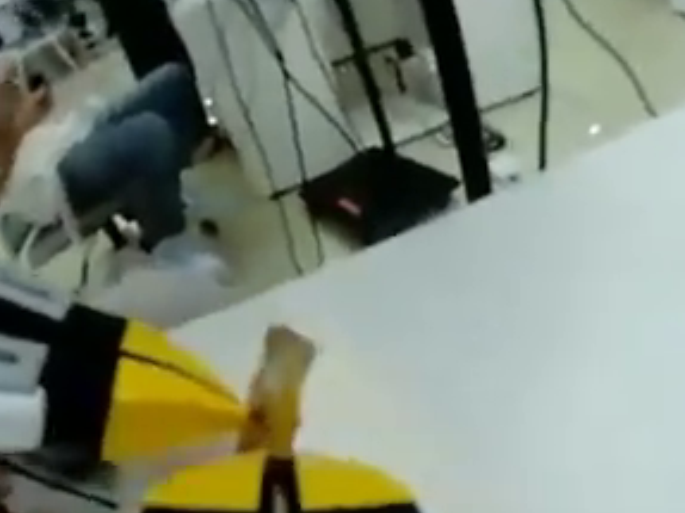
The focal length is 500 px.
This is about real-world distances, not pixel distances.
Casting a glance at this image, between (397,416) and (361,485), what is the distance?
0.253 ft

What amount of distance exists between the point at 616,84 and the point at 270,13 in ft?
4.393

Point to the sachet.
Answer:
(282,380)

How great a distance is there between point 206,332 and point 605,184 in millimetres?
210

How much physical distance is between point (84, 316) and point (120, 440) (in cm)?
5.3

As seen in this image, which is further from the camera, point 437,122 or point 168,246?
point 437,122

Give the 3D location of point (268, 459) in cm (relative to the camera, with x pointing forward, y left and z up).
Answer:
(10.9, 1.6, -4.8)

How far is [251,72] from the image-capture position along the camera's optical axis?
1.491 m

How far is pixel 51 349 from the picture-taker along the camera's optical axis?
0.416 ft

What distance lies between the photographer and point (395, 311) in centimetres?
20.8

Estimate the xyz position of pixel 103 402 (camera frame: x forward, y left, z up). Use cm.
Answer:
(12.3, 6.5, -4.1)

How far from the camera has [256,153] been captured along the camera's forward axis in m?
1.685

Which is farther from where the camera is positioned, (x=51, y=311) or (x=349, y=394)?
(x=349, y=394)

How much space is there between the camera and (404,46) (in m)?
1.825

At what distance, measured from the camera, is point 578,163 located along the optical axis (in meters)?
0.247

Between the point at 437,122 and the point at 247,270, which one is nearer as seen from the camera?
the point at 247,270

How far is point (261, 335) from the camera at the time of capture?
0.218m

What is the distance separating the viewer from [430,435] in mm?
161
